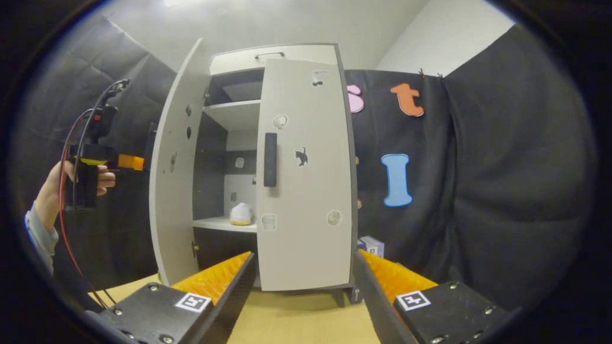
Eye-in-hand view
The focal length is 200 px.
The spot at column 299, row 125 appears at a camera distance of 50 cm.
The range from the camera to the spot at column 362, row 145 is 101 cm.
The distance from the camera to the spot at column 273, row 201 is 44 cm.
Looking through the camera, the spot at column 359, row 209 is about 96 cm away.
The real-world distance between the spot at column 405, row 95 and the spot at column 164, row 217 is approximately 136 cm.
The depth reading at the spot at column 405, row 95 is 100 cm.
